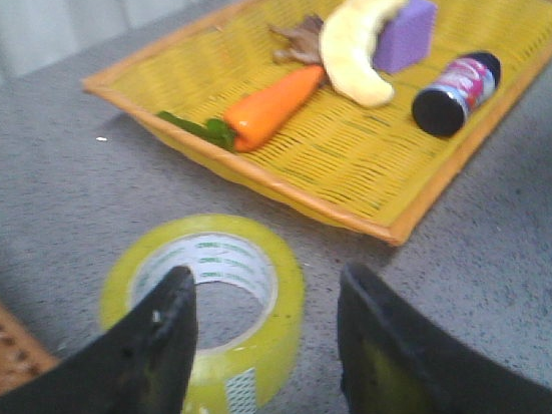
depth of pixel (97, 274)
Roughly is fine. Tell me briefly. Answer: The range from the camera to pixel (97, 274) is 13 in.
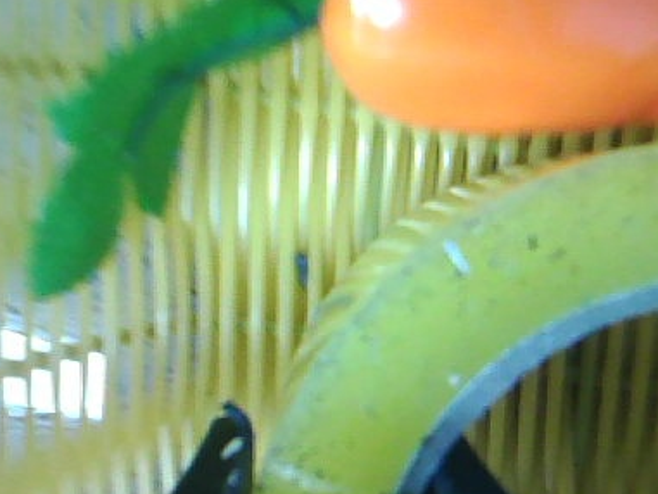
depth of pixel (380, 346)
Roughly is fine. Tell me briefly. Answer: The range from the camera to pixel (380, 346) is 3 in.
